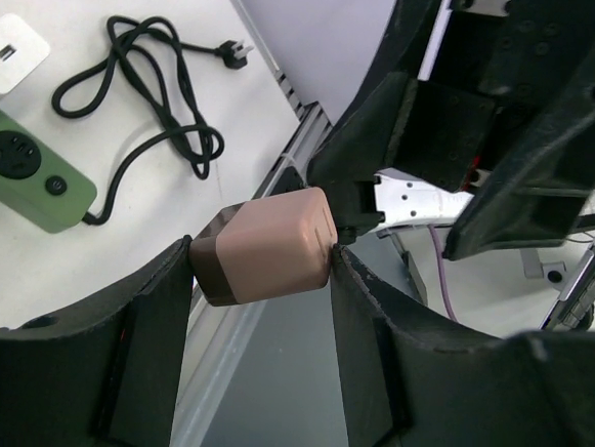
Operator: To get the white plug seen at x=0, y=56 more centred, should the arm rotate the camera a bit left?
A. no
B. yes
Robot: B. yes
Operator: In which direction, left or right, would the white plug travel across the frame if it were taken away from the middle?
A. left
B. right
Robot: A. left
